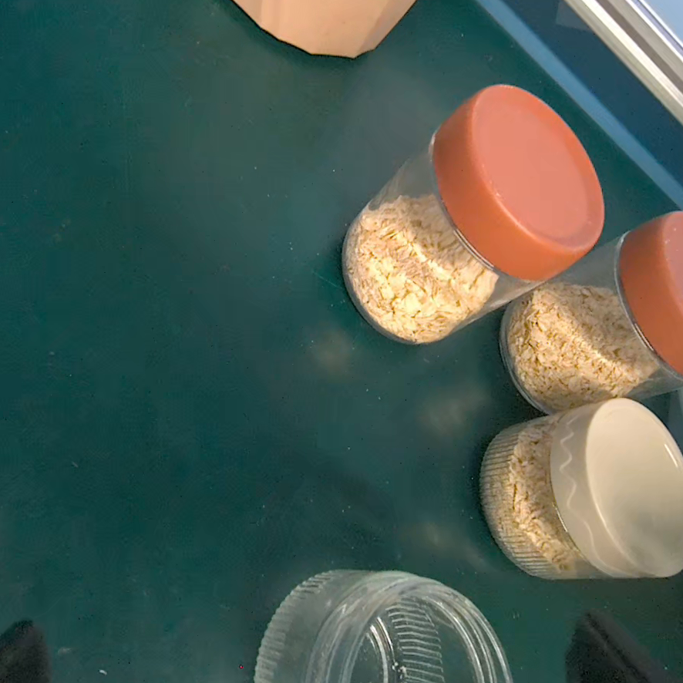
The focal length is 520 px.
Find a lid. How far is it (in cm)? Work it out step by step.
Position in the image: (515, 173)
Endpoints: (462, 105), (574, 263)
Apparent size = sqrt((574 - 462)**2 + (263 - 105)**2) = 194 px
Real size ~ 7.5 cm
Depth = focal length * real size / apparent size = 520 * 7.5 / 194 = 20.1 cm
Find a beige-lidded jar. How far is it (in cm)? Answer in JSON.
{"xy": [587, 484], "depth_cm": 22.5}
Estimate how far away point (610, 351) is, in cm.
25.8
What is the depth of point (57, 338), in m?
0.217
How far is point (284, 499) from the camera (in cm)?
23.8
